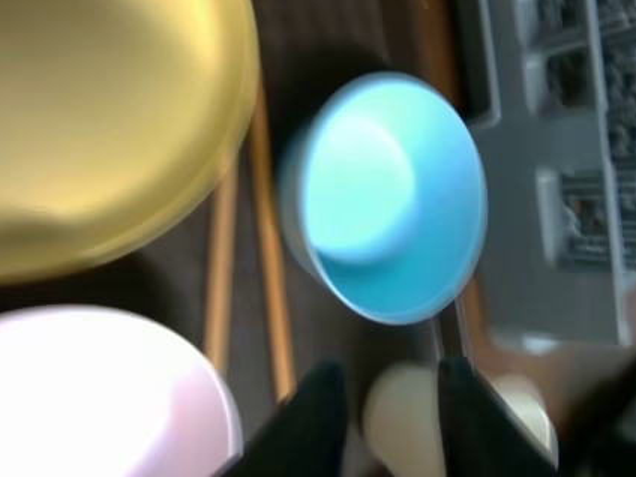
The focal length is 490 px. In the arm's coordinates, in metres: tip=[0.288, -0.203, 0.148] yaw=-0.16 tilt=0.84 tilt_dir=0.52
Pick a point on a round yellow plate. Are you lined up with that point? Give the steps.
Round yellow plate: pixel (80, 51)
Spot straight below the gripper: (152, 290)
Error right in the image ≈ -0.031 m
Error up in the image ≈ 0.097 m
Image right, in the arm's axes = (cos(yaw), sin(yaw)) = (cos(-0.16), sin(-0.16)) = (0.987, -0.159)
Image up, in the arm's axes = (-sin(yaw), cos(yaw)) = (0.159, 0.987)
Move = error right × image right + error up × image up = -0.031 × (0.987, -0.159) + 0.097 × (0.159, 0.987) = (-0.015, 0.101) m
Target = tip + move = (0.288, -0.203) + (-0.015, 0.101) = (0.273, -0.102) m
Length of the move = √((-0.015)² + 0.101²) = 0.102 m
Lined up (within 0.02 m)? 0.102 ≥ 0.02, so no
